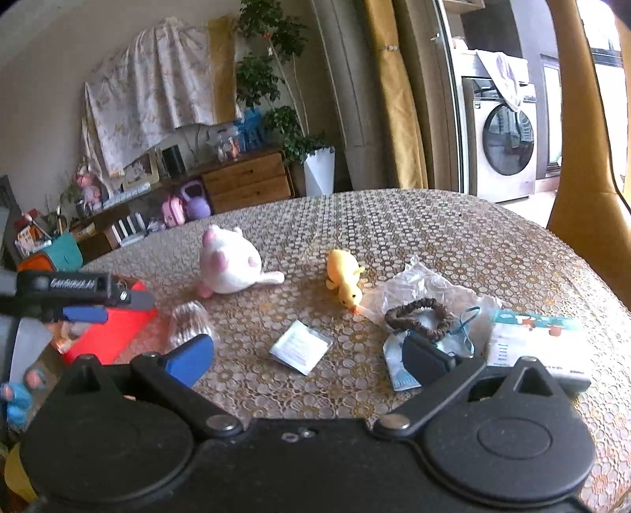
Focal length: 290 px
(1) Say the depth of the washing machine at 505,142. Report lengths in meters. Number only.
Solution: 1.395
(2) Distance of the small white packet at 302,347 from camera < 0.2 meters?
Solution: No.
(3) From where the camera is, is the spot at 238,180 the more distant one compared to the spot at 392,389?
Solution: Yes.
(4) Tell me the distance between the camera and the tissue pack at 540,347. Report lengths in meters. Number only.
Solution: 0.199
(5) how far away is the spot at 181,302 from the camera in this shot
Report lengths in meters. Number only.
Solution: 0.442
